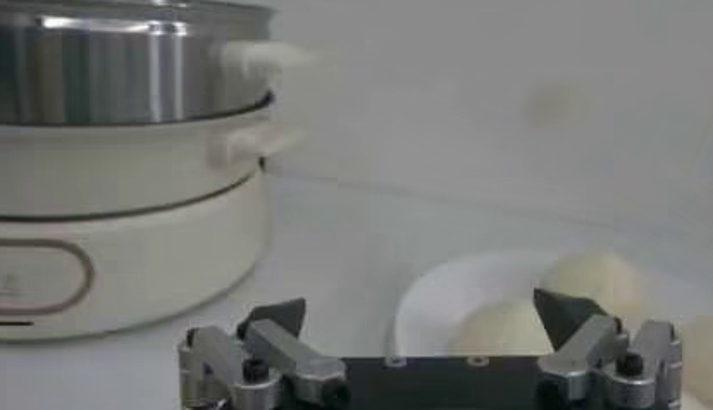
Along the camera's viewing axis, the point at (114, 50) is 315 mm out.
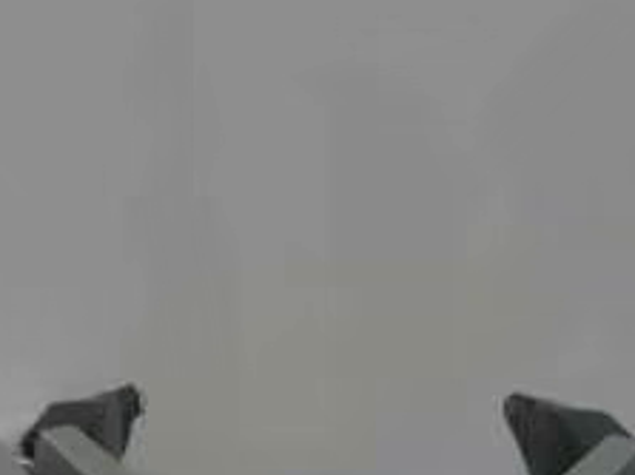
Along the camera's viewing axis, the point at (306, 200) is 690 mm out.
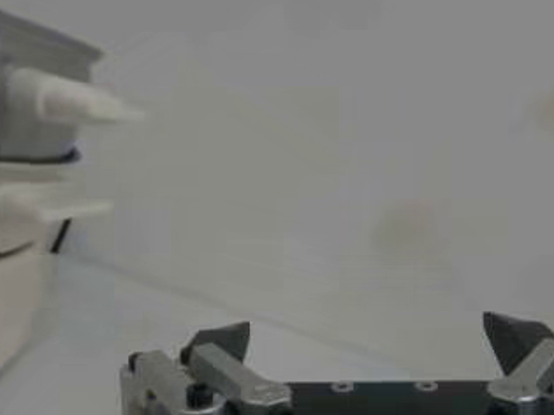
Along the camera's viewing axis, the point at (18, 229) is 356 mm out.
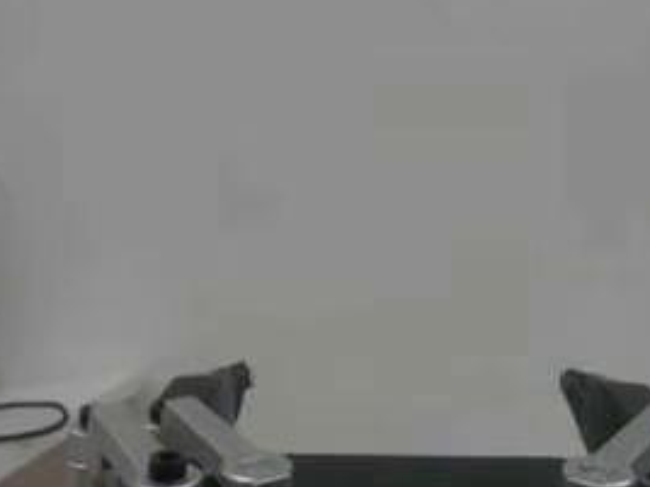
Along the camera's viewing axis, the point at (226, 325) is 731 mm out.
